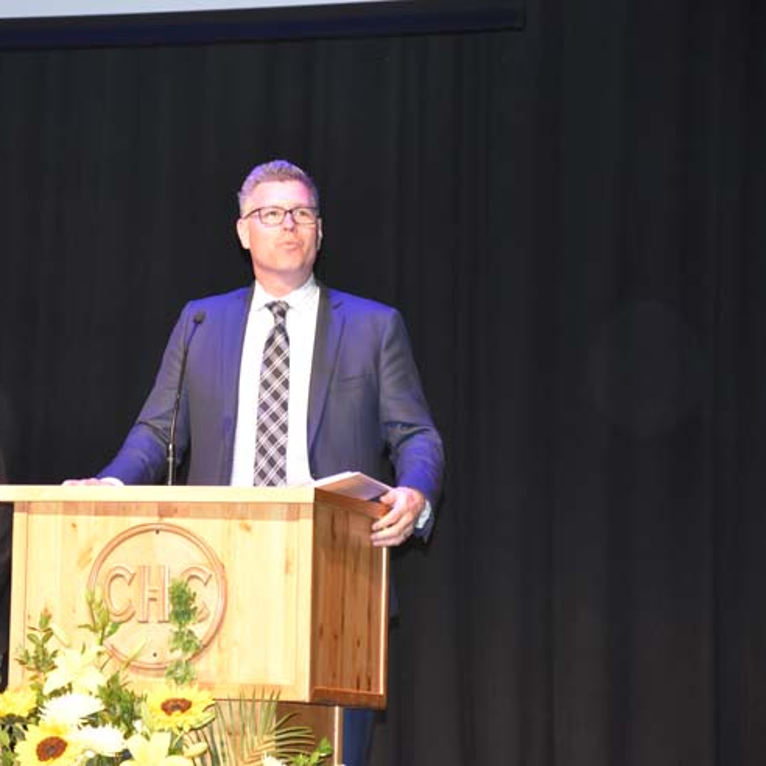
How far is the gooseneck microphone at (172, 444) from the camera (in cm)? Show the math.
Edges: (196, 314), (169, 485)
Physical size across the line of sight ~ 38.9 cm
Apparent size = sqrt((196 - 169)**2 + (485 - 314)**2) = 173 px
Focal length ~ 2800 px
Depth = focal length * physical size / apparent size = 2800 * 38.9 / 173 = 629.6 cm
